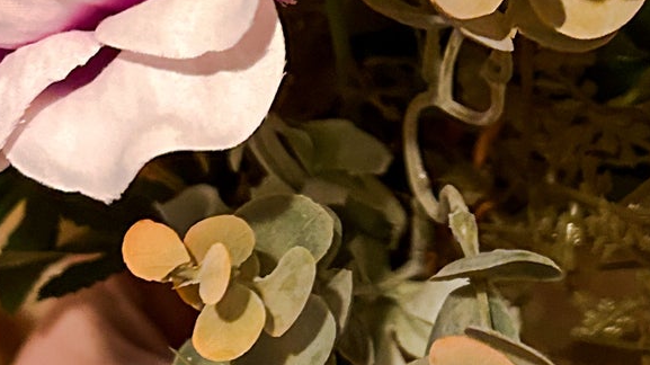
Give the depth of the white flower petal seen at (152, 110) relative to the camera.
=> 0.284 metres
